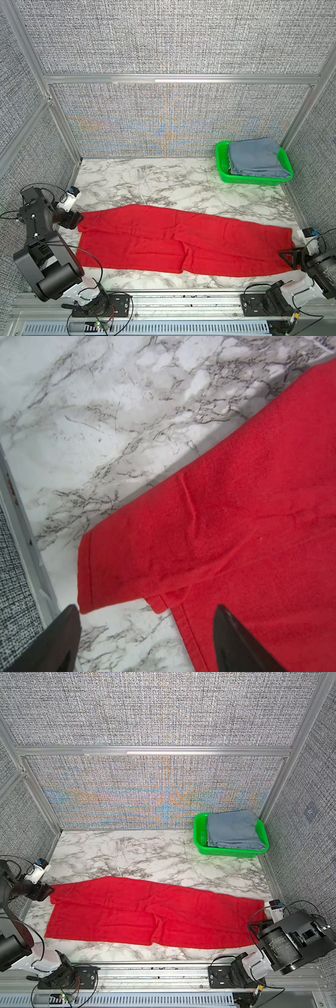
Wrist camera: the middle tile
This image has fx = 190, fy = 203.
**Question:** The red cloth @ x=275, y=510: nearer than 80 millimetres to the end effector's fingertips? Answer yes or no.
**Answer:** No

